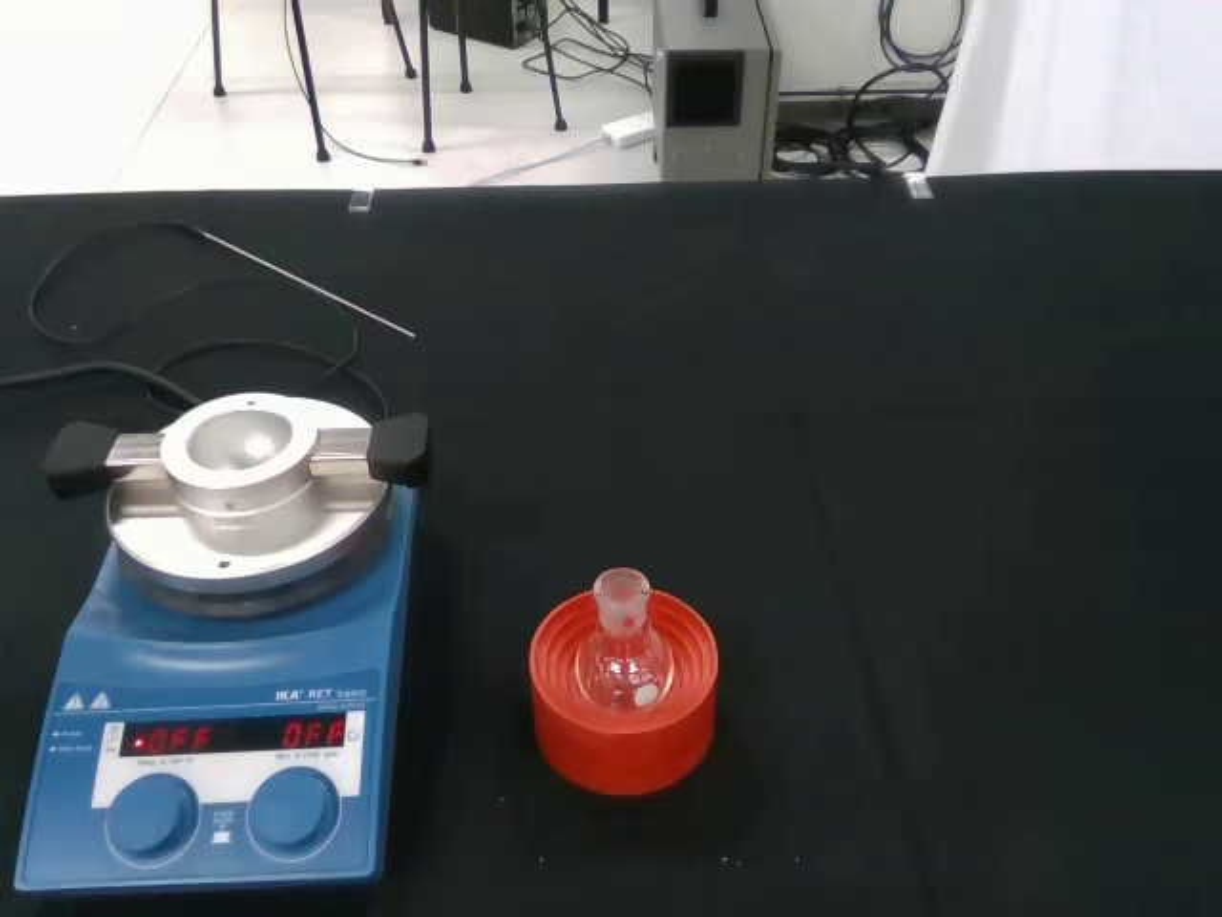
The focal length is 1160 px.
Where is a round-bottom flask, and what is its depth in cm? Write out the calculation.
Position in the image: (627, 661)
Endpoints: (624, 568), (624, 711)
Size in pixels = 711 - 568 = 143 px
Physical size ≈ 7.1 cm
Depth = focal length · physical size / size in pixels = 1160 · 7.1 / 143 = 57.6 cm
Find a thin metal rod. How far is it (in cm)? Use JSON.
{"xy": [344, 302], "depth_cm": 90.3}
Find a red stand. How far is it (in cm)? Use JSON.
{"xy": [621, 723], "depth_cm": 55.2}
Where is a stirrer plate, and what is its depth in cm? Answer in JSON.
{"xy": [220, 736], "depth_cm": 53.8}
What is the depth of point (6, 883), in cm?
53.5
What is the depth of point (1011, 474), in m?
0.753
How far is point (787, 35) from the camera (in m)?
2.780
